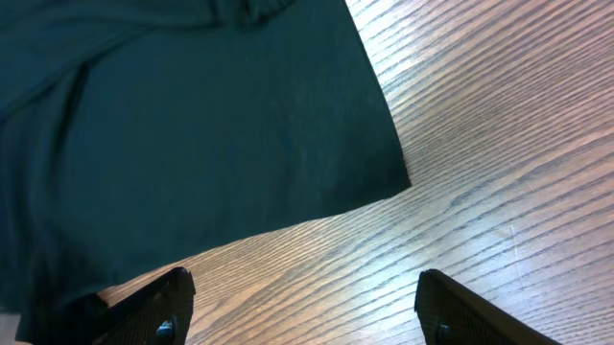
How far does the surface at (603,255) lie from the point of view of this shot, in centimetres? Format: JSON
Answer:
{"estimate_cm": 20.6}
From where this photo was taken, how far away is the surface at (166,68), in centimetres? Format: JSON
Answer:
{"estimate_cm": 25.3}
Give me the range from the camera to the surface at (539,271). I need it in centimetres. Format: JSON
Answer:
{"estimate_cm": 21.9}
closer one? the surface at (110,303) / the surface at (460,124)
Format: JSON
Answer:
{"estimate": "surface at (460,124)"}
The surface at (359,93) — depth, in centimetres? Format: JSON
Answer:
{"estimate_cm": 21.9}
Estimate depth: the surface at (333,24). I need it in centimetres. Format: JSON
Answer:
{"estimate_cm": 21.1}
